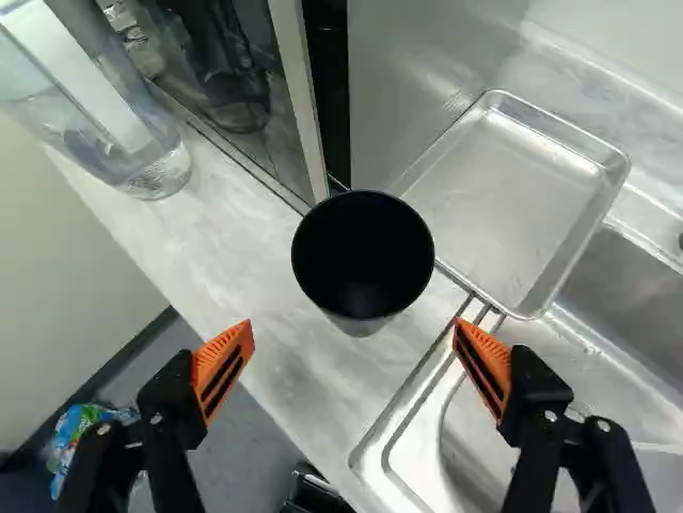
Question: From where the camera stands, is pixel (592, 264) or pixel (81, 210) closer? Tell me briefly.
Answer: Pixel (592, 264) is in front.

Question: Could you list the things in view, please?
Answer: In view are a black cup, a metal tray, a metal sink, a clear pitcher, a glass-fronted panel, a colourful plastic package on the floor and two orange-tipped gripper fingers.

Question: Give the depth of the shallow metal tray seen at (512, 199) relative to the camera. Answer in centimetres. Tell me briefly.
Answer: The depth is 34.7 cm.

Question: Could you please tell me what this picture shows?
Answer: A gripper with two orange-tipped fingers is held over a pale countertop with a dark cup on it, beside a metal tray, a metal sink and a clear pitcher.

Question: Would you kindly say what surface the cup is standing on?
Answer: It is standing on a pale grey, marbled-looking countertop.

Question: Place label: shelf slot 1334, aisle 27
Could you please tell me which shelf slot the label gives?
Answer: The label gives shelf slot 1334.

Question: What's the z-distance of pixel (601, 37) from the camera? Answer in centimetres. Tell me briefly.
Answer: The camera is 30.8 cm from pixel (601, 37).

